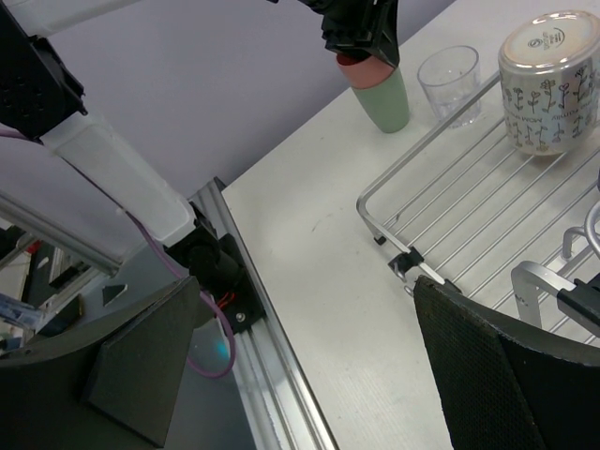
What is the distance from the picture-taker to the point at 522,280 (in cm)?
18.3

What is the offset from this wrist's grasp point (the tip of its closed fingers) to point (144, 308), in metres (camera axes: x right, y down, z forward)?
(-0.046, 0.005, -0.042)

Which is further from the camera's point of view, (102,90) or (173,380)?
(102,90)

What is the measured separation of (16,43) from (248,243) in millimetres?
414

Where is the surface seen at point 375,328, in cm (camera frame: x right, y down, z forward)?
(8.3, 11.9, 44.9)

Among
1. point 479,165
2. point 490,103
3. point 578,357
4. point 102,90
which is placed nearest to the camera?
point 578,357

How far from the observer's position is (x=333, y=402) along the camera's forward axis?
42.4 centimetres

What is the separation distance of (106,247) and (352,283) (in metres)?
0.585

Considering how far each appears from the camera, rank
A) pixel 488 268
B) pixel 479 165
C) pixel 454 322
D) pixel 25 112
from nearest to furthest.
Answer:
1. pixel 454 322
2. pixel 25 112
3. pixel 488 268
4. pixel 479 165

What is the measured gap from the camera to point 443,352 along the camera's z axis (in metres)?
0.116

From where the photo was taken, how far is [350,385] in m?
0.426

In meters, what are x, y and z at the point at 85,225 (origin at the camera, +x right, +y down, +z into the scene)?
(-0.461, -0.011, 0.760)

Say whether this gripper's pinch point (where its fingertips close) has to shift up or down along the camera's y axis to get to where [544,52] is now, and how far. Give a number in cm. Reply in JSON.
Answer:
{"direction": "up", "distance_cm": 18.5}

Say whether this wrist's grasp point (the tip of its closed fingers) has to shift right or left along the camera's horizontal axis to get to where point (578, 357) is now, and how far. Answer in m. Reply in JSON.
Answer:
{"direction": "right", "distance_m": 0.052}

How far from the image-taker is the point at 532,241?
1.350 ft

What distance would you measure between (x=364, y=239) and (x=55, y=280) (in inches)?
37.87

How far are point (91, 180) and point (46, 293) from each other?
2725mm

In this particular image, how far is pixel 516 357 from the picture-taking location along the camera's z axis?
74mm

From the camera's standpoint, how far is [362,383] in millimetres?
420

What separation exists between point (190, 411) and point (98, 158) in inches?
14.05

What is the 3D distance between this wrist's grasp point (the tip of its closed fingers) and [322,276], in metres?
0.386

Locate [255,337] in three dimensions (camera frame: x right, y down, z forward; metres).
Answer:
(-0.074, 0.152, 0.527)

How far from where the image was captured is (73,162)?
384 millimetres

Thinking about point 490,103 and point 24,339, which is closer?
point 490,103

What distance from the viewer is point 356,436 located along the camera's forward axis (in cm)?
39.2

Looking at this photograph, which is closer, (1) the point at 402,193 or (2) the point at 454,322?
(2) the point at 454,322

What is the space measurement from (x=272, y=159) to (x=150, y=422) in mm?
680
